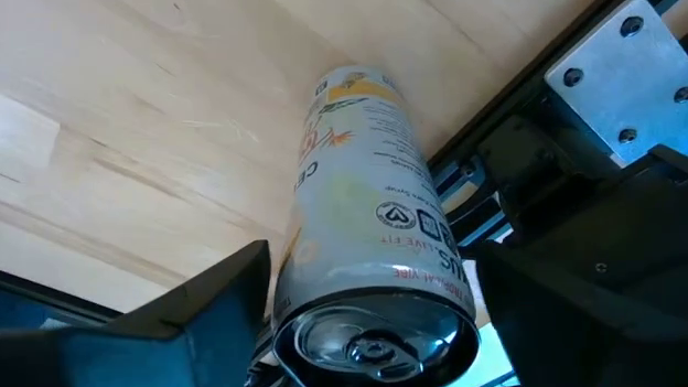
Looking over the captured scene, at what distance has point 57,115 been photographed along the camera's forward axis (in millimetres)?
224

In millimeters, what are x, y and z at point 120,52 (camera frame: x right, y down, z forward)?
(-125, -79, 200)

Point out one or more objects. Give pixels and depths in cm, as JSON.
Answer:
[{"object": "pale can", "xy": [372, 272], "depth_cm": 8.2}]

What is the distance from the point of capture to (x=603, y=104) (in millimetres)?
179

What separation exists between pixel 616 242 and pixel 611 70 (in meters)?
0.106

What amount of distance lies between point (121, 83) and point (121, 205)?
9.9cm

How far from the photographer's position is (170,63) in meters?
0.203

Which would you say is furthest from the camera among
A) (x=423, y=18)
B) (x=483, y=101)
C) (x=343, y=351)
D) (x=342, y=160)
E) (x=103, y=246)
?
(x=103, y=246)

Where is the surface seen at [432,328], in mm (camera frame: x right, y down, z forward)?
(21, 32, 86)

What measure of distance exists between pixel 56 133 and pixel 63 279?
161 mm

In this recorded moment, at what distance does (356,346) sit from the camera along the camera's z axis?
0.087 meters

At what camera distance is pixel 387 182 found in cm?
10.8

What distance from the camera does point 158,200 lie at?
0.860ft

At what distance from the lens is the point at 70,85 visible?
0.212m

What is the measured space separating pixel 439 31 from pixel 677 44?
108 millimetres

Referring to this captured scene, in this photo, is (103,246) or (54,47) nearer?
(54,47)

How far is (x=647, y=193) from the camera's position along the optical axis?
0.110 meters

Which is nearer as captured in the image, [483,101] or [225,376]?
[225,376]
